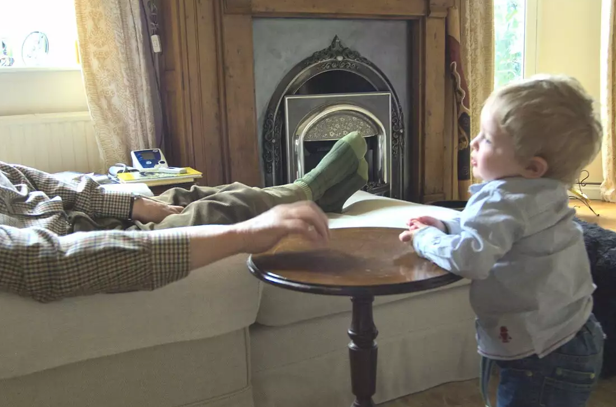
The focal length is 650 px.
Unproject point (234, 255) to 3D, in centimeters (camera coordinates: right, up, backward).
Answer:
(-16, -12, -142)

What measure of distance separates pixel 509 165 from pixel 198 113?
1.85 metres

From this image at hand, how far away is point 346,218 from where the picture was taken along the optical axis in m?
2.06

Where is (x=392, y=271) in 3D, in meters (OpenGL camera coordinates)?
(0.15, -0.12, -1.14)

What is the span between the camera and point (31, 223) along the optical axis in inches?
60.3

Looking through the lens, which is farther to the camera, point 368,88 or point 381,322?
point 368,88

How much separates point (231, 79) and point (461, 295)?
1412mm

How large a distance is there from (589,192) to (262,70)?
279cm

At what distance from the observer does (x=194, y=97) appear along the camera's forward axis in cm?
274

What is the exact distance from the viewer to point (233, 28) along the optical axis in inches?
108

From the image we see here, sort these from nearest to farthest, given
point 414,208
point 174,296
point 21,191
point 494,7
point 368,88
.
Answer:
point 174,296 → point 21,191 → point 414,208 → point 368,88 → point 494,7

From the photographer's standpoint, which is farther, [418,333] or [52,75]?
[52,75]

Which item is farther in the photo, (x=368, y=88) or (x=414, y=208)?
(x=368, y=88)

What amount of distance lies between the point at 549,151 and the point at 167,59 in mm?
2106

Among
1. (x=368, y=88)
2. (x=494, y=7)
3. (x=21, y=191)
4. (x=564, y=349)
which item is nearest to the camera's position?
(x=564, y=349)

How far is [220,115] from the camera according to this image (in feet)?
9.22

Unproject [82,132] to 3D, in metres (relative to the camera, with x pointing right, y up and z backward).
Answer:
(-1.01, 0.31, -2.88)

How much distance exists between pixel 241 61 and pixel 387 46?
883 mm

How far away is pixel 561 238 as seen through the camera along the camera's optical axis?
112 cm

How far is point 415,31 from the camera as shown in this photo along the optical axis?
337 centimetres

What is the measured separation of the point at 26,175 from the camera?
1799 mm

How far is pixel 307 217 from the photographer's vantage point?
1.20 m

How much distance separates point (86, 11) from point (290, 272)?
2.04 metres
